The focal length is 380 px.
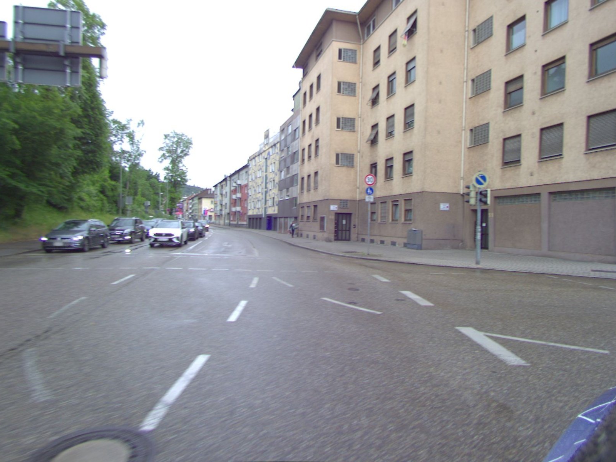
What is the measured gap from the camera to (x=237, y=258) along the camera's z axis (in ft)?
47.2

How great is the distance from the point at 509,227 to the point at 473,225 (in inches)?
106

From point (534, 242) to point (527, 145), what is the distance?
15.0 feet

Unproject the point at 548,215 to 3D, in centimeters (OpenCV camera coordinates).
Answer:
(1104, -70, 1835)

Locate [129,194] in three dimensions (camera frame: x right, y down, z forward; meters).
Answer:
(-24.52, -4.83, 51.00)

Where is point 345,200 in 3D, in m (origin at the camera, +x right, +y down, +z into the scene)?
(3.02, -2.44, 31.84)

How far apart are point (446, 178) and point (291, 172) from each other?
86.5 feet

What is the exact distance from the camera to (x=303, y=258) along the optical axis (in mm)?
15659

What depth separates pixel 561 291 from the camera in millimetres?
8972

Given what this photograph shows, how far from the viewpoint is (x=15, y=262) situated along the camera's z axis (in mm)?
11759

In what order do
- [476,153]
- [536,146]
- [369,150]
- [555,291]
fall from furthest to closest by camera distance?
[369,150], [476,153], [536,146], [555,291]

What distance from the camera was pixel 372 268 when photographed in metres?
12.6

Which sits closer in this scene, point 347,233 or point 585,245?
point 585,245

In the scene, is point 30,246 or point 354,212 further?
point 354,212

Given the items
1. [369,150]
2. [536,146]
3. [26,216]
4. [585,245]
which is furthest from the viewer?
[369,150]

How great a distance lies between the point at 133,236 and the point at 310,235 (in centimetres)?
1717

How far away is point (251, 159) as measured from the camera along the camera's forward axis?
254 feet

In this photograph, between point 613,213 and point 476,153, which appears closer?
point 613,213

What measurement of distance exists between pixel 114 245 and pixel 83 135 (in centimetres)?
1838

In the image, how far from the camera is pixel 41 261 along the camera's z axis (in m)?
12.2

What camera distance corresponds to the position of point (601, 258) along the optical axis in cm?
1612

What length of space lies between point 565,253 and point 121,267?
18.1 m

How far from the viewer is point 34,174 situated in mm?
23184
